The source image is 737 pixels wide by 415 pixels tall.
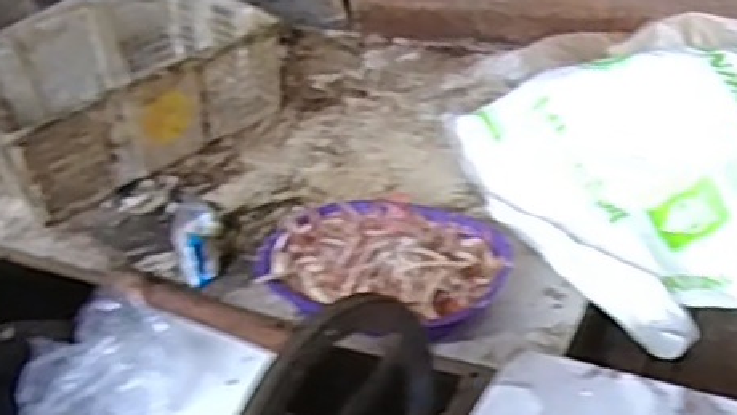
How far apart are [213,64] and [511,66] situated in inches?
18.65

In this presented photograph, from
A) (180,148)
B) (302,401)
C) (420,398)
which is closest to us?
(302,401)

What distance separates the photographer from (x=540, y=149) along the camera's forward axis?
3.738 feet

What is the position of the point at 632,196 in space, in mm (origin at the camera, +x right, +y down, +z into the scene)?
(325, -13, 1084)

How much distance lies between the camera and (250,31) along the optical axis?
60.01 inches

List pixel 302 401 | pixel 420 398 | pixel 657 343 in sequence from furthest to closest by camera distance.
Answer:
pixel 657 343
pixel 420 398
pixel 302 401

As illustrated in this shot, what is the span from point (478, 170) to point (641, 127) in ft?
0.716

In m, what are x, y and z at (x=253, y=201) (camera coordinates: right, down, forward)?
(-0.161, -0.011, 1.347)

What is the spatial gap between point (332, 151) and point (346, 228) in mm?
332

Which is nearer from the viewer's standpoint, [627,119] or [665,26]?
[627,119]

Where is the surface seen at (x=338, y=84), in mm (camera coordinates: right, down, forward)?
(-50, -220, 1624)

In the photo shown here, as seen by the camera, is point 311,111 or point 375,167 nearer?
point 375,167

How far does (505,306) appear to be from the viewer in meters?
1.067

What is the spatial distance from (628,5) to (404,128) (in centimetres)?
47.8

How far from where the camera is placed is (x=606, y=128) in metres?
1.129

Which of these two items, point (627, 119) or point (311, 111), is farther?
point (311, 111)

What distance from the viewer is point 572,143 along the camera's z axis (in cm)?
113.4

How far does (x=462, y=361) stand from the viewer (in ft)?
3.438

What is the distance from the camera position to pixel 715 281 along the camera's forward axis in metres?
1.001

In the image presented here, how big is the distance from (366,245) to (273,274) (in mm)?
112

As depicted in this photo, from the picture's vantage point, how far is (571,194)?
3.604 ft

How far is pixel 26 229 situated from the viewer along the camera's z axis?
4.476 feet

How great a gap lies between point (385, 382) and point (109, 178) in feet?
2.733
